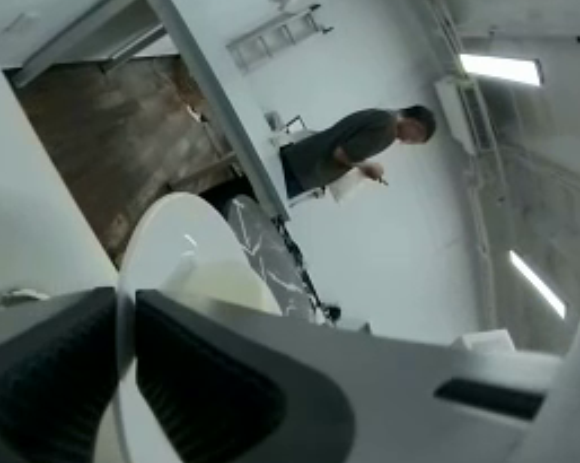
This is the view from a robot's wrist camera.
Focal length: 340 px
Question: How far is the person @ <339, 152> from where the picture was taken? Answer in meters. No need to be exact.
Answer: 1.7 m

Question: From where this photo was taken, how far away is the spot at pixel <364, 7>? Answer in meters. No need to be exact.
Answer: 4.2 m

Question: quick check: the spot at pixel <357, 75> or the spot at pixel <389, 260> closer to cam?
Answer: the spot at pixel <357, 75>

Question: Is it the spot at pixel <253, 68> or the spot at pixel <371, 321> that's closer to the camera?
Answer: the spot at pixel <253, 68>

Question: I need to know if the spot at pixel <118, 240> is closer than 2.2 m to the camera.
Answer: yes

